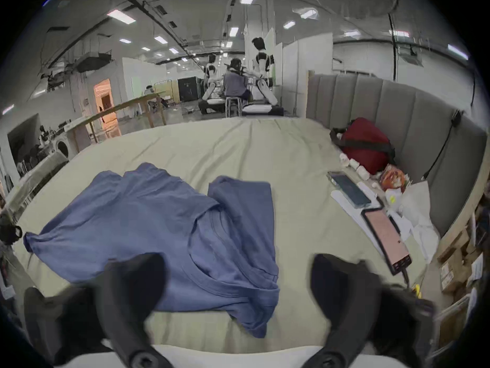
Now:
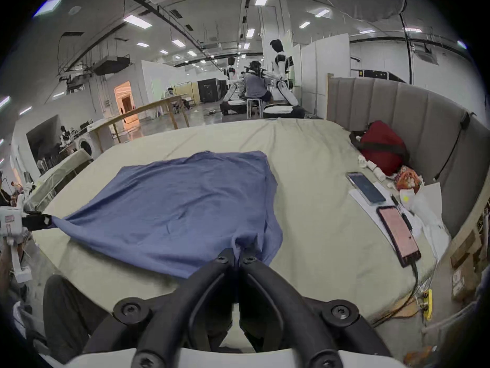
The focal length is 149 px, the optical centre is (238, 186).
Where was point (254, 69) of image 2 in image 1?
[234, 67]
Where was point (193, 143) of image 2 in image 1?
[165, 143]
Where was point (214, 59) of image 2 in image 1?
[195, 57]
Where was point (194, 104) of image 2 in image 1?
[173, 103]
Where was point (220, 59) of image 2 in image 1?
[201, 57]
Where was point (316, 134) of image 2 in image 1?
[295, 132]
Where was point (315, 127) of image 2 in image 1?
[294, 125]
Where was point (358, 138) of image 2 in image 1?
[339, 135]
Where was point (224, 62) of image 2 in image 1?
[206, 60]
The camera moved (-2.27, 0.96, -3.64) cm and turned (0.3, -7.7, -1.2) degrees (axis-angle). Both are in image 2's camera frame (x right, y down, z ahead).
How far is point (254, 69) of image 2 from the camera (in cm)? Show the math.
Match in image 1: (234, 67)
Lens distortion: too large to triangulate
Estimated depth: about 179.2 cm
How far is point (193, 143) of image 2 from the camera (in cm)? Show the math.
Match in image 1: (165, 143)
Lens distortion: too large to triangulate
Estimated depth: about 71.1 cm
